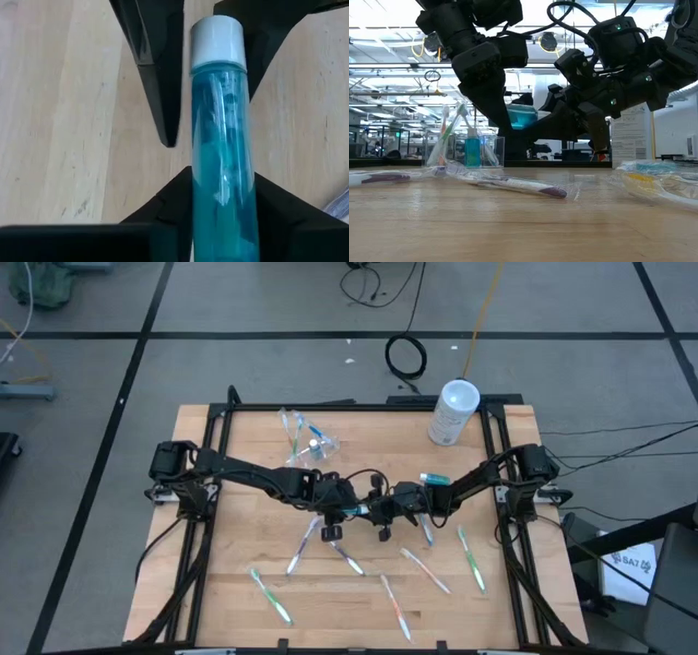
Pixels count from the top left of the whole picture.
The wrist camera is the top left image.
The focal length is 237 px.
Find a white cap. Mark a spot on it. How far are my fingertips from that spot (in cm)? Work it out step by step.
Where the fingertips would meet: at (215, 174), depth ≈ 11.0 cm
White cap: at (218, 44), depth ≈ 8.3 cm
Forward = object depth − fingertip depth = 8.3 − 11.0 = -2.7 cm
Right of the fingertips ≈ -0.1 cm
Down from the fingertips ≈ -5.0 cm
Distance = √(forward² + right² + down²) = √((-2.7)² + (-0.1)² + (-5.0)²) = 5.7 cm
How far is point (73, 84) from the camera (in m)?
0.184
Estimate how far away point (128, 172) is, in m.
0.172
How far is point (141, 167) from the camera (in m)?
0.173
